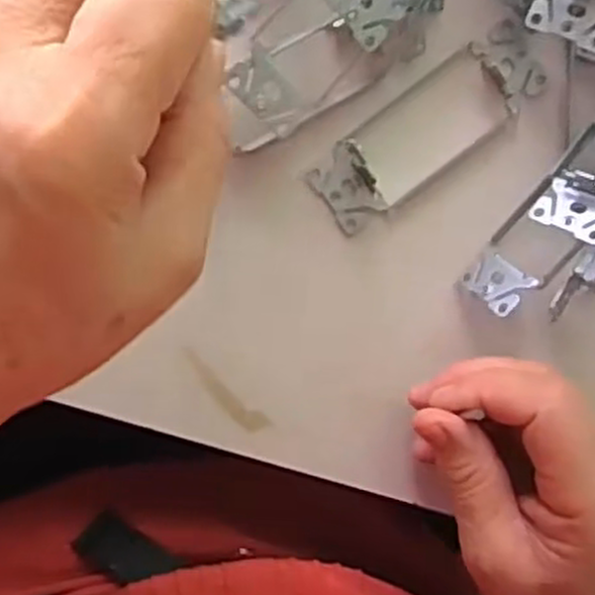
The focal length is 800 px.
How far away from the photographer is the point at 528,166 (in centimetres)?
34.6

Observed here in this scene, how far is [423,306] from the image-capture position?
351 mm

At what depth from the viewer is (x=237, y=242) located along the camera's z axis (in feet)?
1.128

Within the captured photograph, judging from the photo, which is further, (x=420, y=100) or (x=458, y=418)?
(x=420, y=100)

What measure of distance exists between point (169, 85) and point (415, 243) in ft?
0.614

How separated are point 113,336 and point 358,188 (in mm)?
164

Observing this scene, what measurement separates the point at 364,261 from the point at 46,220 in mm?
191

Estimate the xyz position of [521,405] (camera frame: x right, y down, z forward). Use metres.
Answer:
(0.081, 0.039, 0.289)

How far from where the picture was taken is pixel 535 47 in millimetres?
342

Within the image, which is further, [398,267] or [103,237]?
[398,267]

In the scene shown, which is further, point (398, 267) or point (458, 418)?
point (398, 267)

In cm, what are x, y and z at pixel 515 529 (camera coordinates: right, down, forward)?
(8.4, 9.0, 30.5)

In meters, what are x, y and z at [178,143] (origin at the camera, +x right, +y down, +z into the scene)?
(-0.031, -0.040, 0.215)

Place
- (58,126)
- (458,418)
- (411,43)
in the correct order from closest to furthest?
1. (58,126)
2. (458,418)
3. (411,43)

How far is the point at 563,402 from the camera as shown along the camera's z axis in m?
0.287

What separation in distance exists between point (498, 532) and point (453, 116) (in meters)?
0.172

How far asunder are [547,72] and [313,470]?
0.642ft

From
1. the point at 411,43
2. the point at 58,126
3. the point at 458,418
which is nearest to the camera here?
the point at 58,126

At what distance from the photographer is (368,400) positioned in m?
0.352

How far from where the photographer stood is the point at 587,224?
1.027ft

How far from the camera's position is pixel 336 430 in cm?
35.2

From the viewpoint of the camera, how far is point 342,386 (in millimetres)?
351

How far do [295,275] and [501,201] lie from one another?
3.67 inches
